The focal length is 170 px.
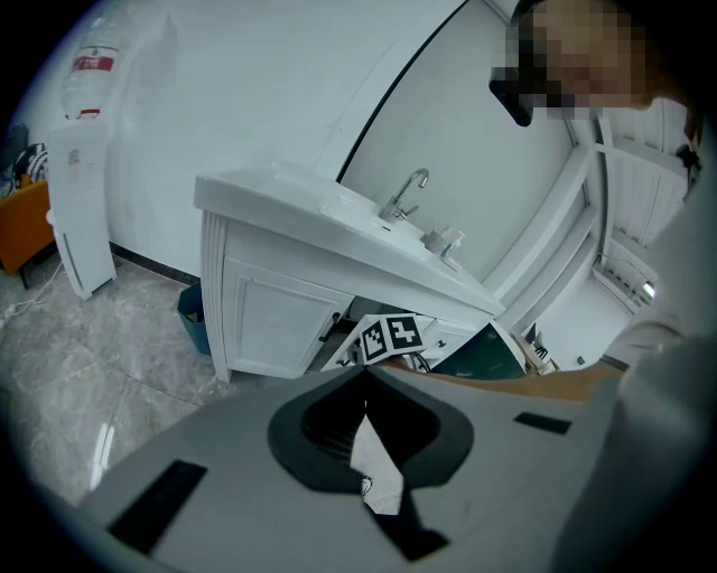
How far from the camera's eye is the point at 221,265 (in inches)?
10.66

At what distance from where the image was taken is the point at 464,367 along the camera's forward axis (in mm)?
943

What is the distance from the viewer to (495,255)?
1247 mm

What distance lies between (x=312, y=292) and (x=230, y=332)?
276 mm

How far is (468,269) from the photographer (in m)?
1.279

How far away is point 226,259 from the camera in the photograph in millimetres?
266

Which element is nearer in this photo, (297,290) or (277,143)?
(297,290)

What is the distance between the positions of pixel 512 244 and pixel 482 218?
55.2 centimetres

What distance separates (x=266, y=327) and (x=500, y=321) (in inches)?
107.12

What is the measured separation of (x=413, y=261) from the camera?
0.327 meters

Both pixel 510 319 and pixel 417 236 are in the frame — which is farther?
pixel 510 319

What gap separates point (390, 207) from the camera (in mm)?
679

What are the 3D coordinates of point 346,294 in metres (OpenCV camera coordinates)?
(-0.034, 0.023, 0.382)

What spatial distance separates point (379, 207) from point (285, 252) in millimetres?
562

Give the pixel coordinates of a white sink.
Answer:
[337, 214]

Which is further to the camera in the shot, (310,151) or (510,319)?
(510,319)

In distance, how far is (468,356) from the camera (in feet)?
2.993

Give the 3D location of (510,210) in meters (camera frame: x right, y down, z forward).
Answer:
(1.150, -0.572, 0.993)
